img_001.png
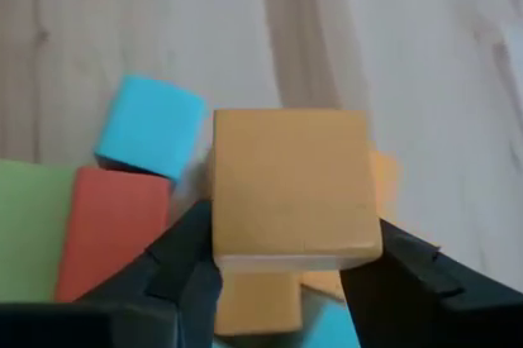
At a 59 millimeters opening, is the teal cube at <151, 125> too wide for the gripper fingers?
No.

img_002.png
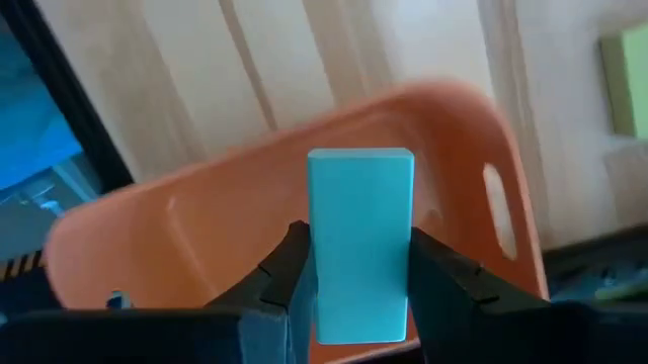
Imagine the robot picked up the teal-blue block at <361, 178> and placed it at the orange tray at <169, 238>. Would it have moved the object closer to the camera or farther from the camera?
Farther.

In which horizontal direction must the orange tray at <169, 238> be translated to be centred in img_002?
Right.

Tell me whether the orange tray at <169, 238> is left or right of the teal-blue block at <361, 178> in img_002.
Left.

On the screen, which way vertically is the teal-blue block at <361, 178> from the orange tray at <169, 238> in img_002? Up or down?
Up.

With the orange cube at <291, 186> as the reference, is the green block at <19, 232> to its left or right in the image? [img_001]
Left.

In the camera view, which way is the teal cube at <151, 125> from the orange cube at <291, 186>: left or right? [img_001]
Left.

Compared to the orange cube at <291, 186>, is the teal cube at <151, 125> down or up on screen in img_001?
Up.

